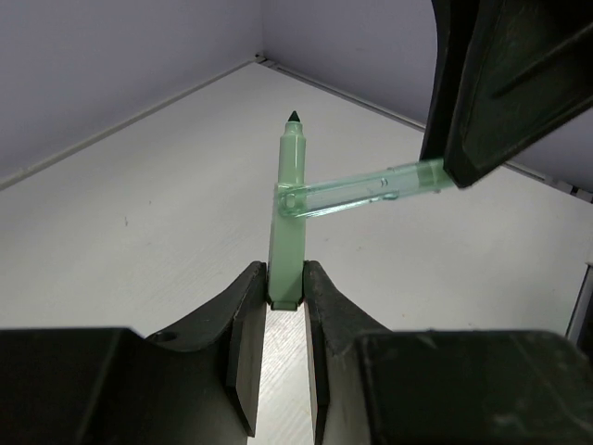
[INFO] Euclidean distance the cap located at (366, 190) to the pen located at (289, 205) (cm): 3.2
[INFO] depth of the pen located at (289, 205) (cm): 13.5
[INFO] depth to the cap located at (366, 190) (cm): 14.3
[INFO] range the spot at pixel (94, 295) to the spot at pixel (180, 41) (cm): 49.0
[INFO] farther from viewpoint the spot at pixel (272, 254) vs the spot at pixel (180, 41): spot at pixel (180, 41)
